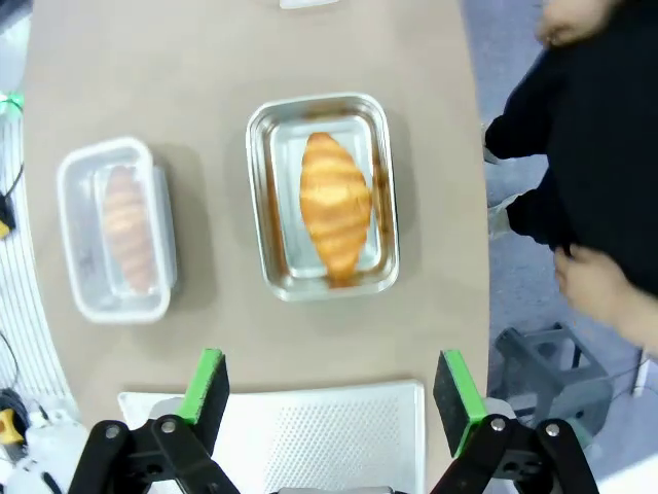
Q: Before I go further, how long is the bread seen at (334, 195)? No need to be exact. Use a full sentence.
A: In the real world, the longest dimension of the bread seen at (334, 195) is about 14 centimeters.
